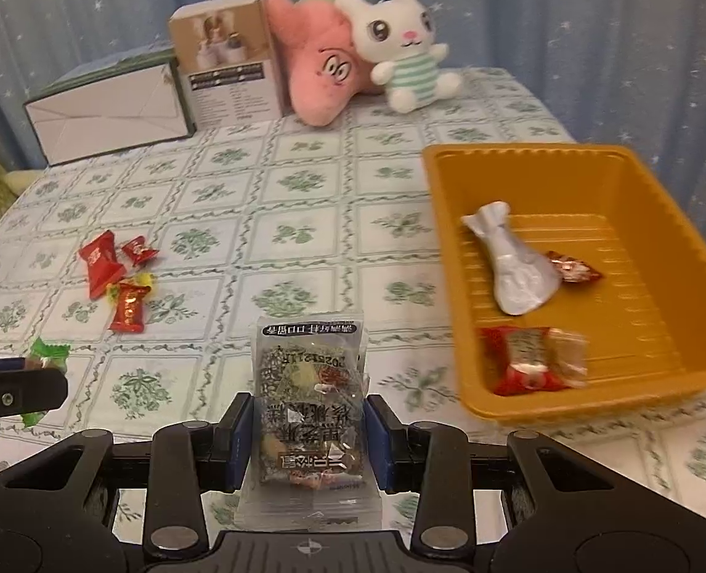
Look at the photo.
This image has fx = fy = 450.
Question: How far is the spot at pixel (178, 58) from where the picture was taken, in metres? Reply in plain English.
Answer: 0.56 metres.

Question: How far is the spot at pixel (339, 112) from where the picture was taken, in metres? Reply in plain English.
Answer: 0.58 metres.

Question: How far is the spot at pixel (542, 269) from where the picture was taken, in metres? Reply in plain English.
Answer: 0.33 metres.

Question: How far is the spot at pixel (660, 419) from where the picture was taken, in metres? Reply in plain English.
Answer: 0.25 metres.

